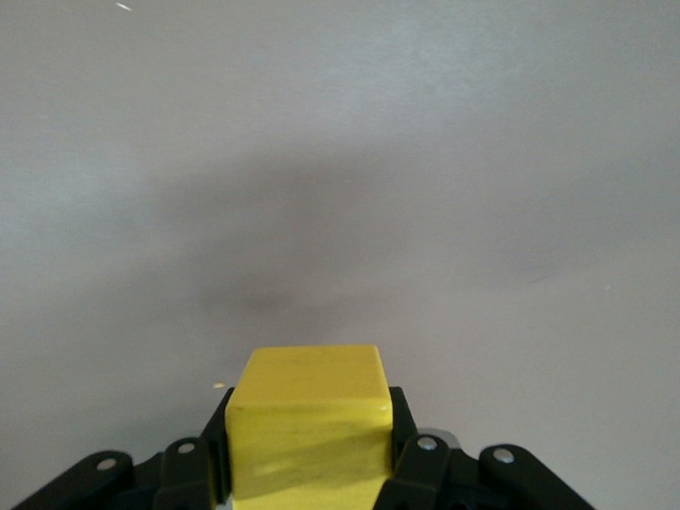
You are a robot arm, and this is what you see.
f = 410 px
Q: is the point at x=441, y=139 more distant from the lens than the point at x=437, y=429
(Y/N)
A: N
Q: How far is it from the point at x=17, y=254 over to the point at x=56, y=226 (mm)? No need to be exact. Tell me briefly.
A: approx 40 mm
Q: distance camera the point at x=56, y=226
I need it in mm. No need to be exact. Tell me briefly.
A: 298 mm from the camera.
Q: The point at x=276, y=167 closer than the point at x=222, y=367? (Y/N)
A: Y
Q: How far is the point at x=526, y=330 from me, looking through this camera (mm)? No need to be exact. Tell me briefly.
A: 317 mm, roughly.
